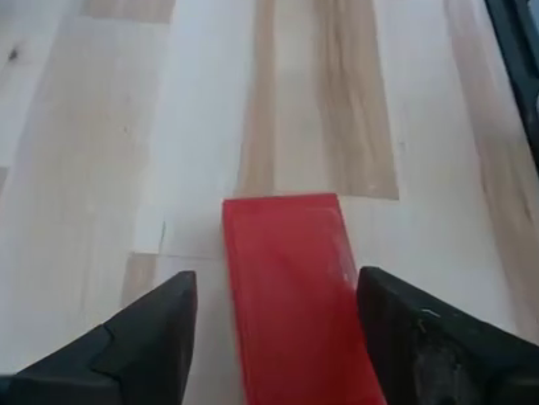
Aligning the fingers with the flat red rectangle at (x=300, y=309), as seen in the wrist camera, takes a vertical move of 0.6 cm down.
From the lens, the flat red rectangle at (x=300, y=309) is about 11.1 cm away.
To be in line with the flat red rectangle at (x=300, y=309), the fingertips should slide 0.5 cm to the right.
